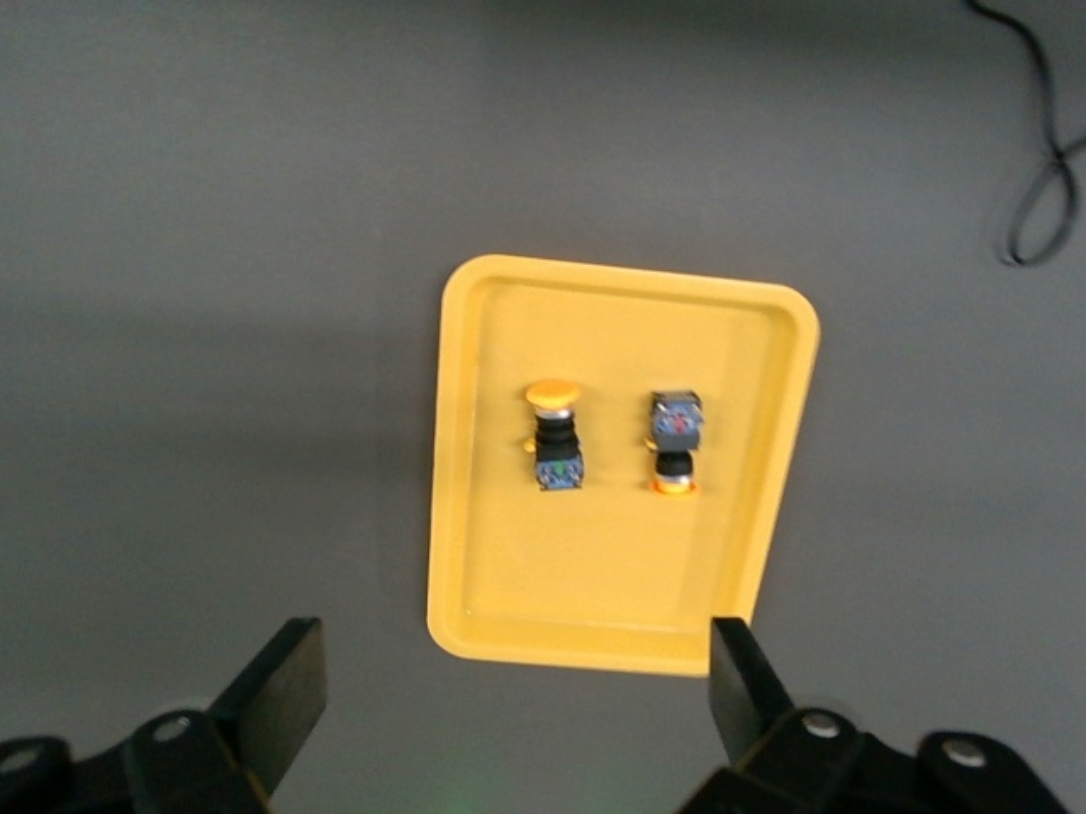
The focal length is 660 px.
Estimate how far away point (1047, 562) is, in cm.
55.7
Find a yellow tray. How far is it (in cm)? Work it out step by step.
Position in the image: (608, 575)
Opposite edges: (434, 451), (783, 487)
Size in pixels = sqrt((783 - 434)**2 + (487 - 451)**2) = 351 px
Real size ~ 26.7 cm
Depth = focal length * real size / size in pixels = 660 * 26.7 / 351 = 50.2 cm
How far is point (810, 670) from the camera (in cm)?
59.2
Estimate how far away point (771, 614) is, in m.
0.57
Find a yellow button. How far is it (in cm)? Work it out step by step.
Position in the image: (552, 394)
Opposite edges: (526, 395), (579, 395)
Size in pixels = 579 - 526 = 53 px
Real size ~ 3.8 cm
Depth = focal length * real size / size in pixels = 660 * 3.8 / 53 = 47.3 cm
